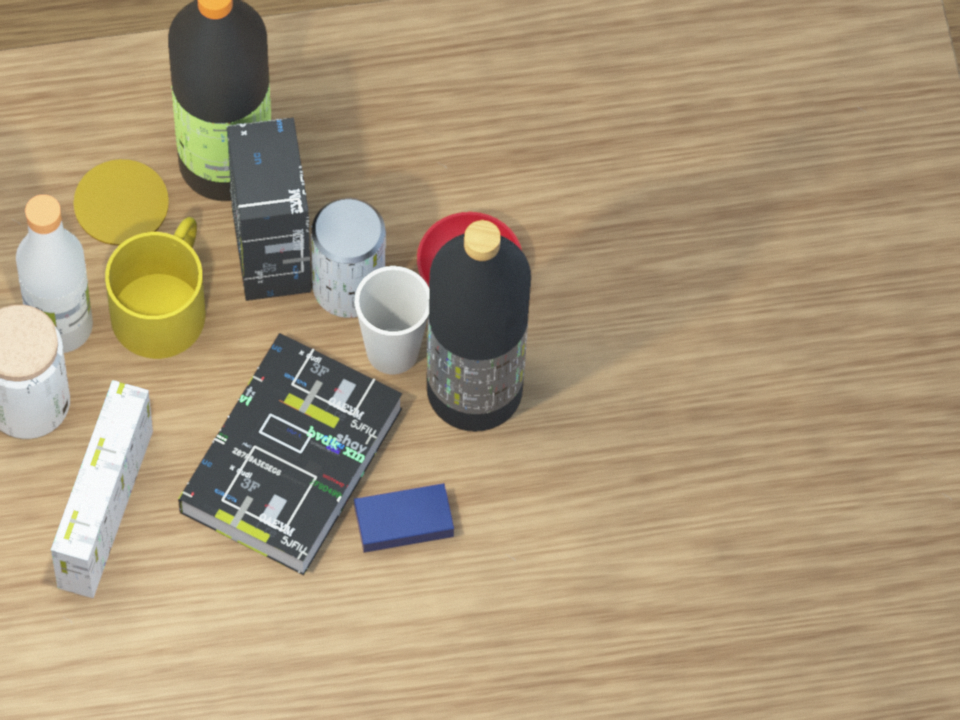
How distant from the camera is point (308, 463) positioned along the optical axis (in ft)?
12.939

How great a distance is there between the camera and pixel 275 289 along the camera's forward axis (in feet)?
13.233

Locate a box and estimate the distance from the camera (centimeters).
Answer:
(269,208), 389.9 centimeters

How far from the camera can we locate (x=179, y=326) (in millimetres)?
3973

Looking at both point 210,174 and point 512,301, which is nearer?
point 512,301

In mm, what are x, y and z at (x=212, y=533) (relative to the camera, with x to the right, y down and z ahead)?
(-239, 155, 3951)

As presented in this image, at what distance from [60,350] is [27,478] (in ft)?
0.468

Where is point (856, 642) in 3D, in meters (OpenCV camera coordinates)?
(0.334, 0.251, 3.921)

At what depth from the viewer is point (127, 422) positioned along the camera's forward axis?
3894 millimetres

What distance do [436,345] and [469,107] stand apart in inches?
13.58

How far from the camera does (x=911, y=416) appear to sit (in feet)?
13.168

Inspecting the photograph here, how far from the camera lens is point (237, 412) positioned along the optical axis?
13.002 ft

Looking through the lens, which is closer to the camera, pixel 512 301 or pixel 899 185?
pixel 512 301

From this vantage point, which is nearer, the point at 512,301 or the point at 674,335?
the point at 512,301

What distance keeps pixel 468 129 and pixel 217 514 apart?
0.464m

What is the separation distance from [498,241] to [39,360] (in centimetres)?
43.6

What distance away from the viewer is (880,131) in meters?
4.135

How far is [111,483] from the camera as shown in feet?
12.694

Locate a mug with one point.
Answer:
(157,292)
